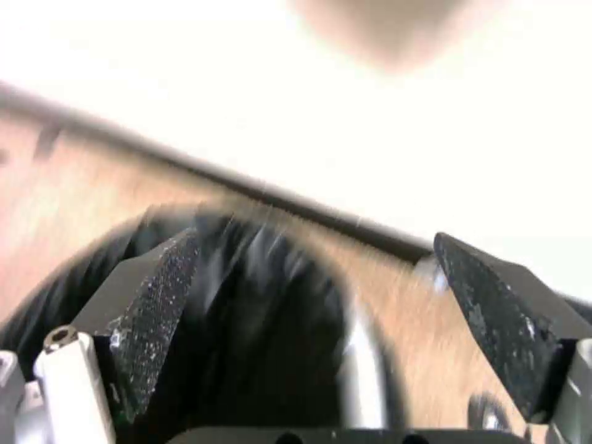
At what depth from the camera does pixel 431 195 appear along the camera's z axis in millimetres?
500

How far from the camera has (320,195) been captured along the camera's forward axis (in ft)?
1.916

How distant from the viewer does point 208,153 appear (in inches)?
24.94

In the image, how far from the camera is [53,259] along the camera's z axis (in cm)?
62.1

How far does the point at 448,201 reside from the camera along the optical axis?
502mm

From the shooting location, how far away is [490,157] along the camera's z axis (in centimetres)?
43.6

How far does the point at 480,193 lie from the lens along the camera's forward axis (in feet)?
1.545
